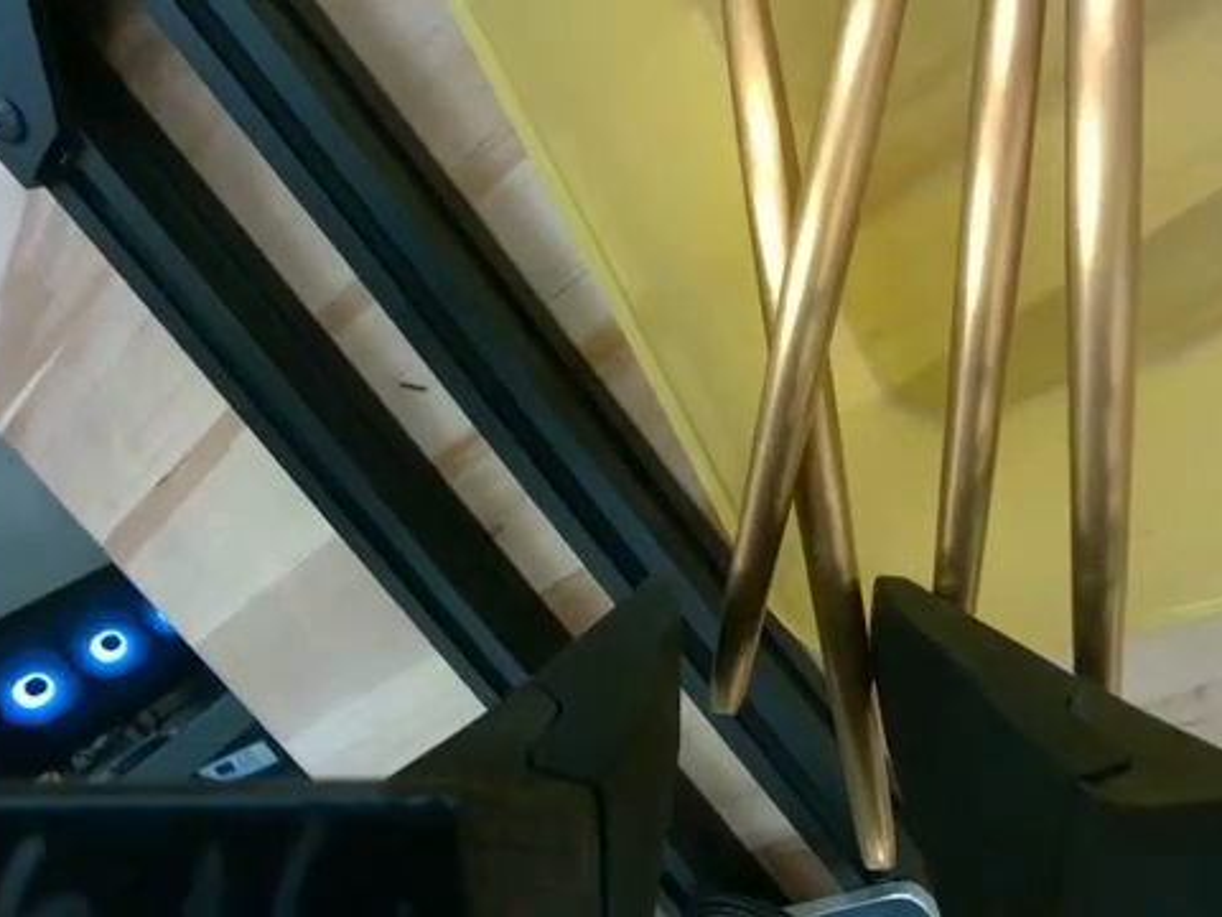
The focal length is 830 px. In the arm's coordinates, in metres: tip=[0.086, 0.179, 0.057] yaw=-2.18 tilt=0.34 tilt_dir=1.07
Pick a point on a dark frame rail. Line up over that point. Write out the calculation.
Dark frame rail: pixel (395, 485)
Spot straight below the gripper: (866, 441)
Error right in the image ≈ -0.109 m
Error up in the image ≈ -0.020 m
Image right, in the arm's axes = (cos(yaw), sin(yaw)) = (cos(-2.18), sin(-2.18)) = (-0.572, -0.820)
Image up, in the arm's axes = (-sin(yaw), cos(yaw)) = (0.820, -0.572)
Move = error right · image right + error up · image up = -0.109 · (-0.572, -0.820) + (-0.020) · (0.820, -0.572) = (0.046, 0.101) m
New position = tip + move = (0.086, 0.179) + (0.046, 0.101) = (0.132, 0.280) m
Distance to move = √(0.046² + 0.101²) = 0.111 m
Lined up before the move (within 0.02 m)? 0.111 ≥ 0.02, so no
